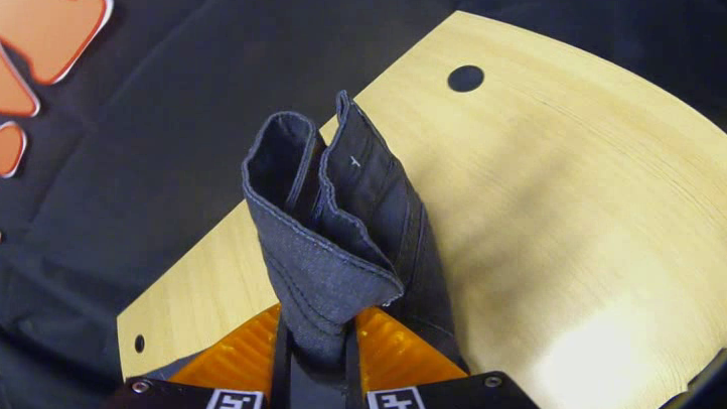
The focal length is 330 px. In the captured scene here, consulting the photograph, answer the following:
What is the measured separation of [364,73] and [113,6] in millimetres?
374

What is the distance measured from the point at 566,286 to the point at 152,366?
2.329ft

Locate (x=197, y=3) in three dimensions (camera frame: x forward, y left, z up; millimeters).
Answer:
(258, 179, 256)

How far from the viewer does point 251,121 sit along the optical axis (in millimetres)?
425

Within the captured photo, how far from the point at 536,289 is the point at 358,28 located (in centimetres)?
42.9

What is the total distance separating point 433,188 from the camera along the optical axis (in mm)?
377

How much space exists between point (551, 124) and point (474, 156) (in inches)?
4.25

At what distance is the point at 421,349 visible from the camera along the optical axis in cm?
10.5

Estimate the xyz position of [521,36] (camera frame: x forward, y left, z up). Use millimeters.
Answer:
(395, -262, 281)

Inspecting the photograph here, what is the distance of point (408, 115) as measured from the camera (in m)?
0.45

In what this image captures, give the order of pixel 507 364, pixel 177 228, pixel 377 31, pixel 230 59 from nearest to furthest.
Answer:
pixel 507 364
pixel 230 59
pixel 377 31
pixel 177 228

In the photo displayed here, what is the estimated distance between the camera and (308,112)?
0.46 metres

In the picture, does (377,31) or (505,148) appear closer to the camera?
(505,148)

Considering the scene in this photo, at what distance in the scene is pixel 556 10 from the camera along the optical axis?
492 mm

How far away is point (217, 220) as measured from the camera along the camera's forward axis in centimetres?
54.5

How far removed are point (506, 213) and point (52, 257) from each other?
2.643ft

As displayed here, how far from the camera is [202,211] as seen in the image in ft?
1.67

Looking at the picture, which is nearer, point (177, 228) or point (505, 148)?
point (505, 148)

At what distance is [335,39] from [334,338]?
42.2 centimetres

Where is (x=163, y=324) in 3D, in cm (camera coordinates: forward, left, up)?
(51.5, 38.4, -29.2)

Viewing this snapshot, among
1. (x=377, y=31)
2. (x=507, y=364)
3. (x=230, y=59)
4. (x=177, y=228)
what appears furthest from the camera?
(x=177, y=228)

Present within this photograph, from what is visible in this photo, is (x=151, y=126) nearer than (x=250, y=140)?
Yes

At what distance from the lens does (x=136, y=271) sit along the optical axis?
1.834 feet
